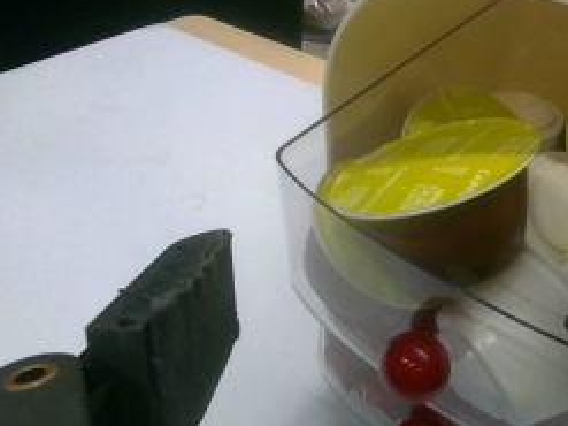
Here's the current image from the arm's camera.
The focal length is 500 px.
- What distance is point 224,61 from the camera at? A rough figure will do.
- 55 cm.
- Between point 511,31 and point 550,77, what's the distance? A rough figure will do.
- 3 cm.
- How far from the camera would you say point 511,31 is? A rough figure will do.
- 23 cm.
